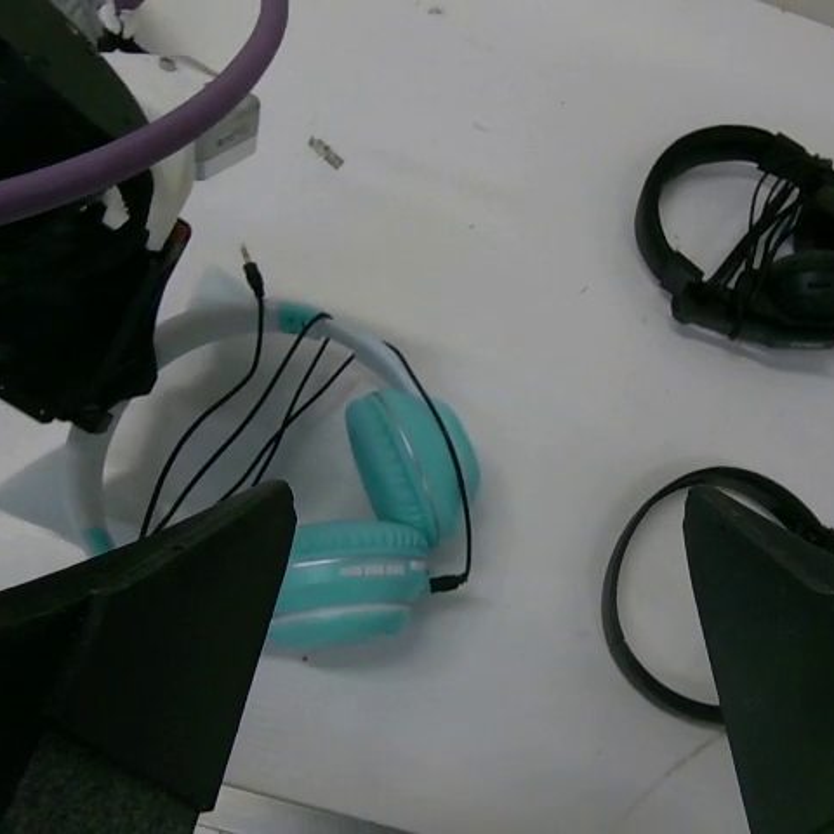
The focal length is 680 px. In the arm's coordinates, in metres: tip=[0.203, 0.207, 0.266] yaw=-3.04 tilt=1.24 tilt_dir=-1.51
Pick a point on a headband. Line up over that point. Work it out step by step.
Headband: pixel (197, 329)
Going straight down, the gripper lands at: (447, 606)
Offset right in the picture ≈ -0.140 m
Offset up in the picture ≈ 0.135 m
Picture right, in the arm's axes = (cos(yaw), sin(yaw)) = (cos(-3.04), sin(-3.04)) = (-0.995, -0.101)
Picture up, in the arm's axes = (-sin(yaw), cos(yaw)) = (0.101, -0.995)
Move = offset right × picture right + offset up × picture up = -0.140 × (-0.995, -0.101) + 0.135 × (0.101, -0.995) = (0.153, -0.120) m
New position = tip + move = (0.203, 0.207) + (0.153, -0.120) = (0.356, 0.087) m
Distance to move = √(0.153² + (-0.120)²) = 0.194 m
Lined up before the move (within 0.02 m)? 0.194 ≥ 0.02, so no
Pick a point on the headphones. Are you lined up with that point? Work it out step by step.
Headphones: pixel (819, 296)
Going straight down, the gripper lands at: (447, 606)
Offset right in the picture ≈ 0.225 m
Offset up in the picture ≈ 0.189 m
Picture right, in the arm's axes = (cos(yaw), sin(yaw)) = (cos(-3.04), sin(-3.04)) = (-0.995, -0.101)
Picture up, in the arm's axes = (-sin(yaw), cos(yaw)) = (0.101, -0.995)
Move = offset right × picture right + offset up × picture up = 0.225 × (-0.995, -0.101) + 0.189 × (0.101, -0.995) = (-0.205, -0.211) m
New position = tip + move = (0.203, 0.207) + (-0.205, -0.211) = (-0.002, -0.004) m
Distance to move = √((-0.205)² + (-0.211)²) = 0.294 m
Lined up (within 0.02 m)? 0.294 ≥ 0.02, so no
